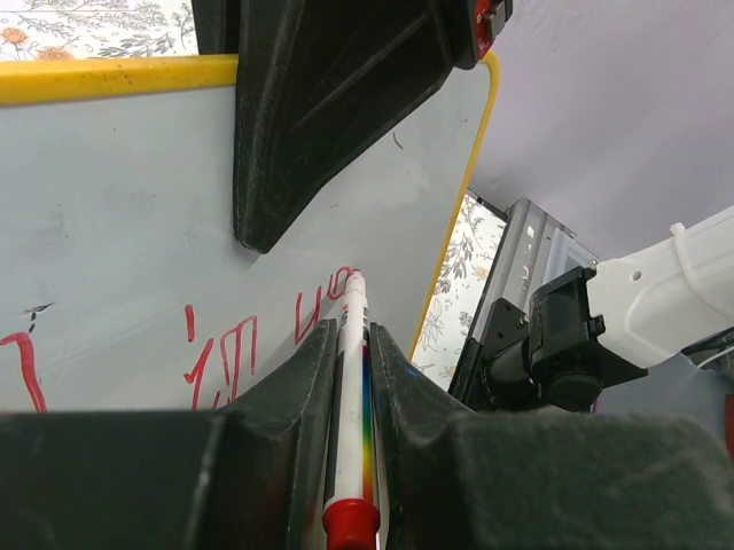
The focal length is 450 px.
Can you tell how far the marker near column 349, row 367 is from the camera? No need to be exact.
about 118 millimeters
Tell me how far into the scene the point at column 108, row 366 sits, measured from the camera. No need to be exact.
about 120 millimeters
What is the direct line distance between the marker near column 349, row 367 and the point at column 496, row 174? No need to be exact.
about 548 millimeters
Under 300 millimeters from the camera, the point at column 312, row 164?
yes
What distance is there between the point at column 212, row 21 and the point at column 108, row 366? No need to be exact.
about 92 millimeters
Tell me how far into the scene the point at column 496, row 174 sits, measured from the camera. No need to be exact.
about 606 millimeters
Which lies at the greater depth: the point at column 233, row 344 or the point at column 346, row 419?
the point at column 233, row 344
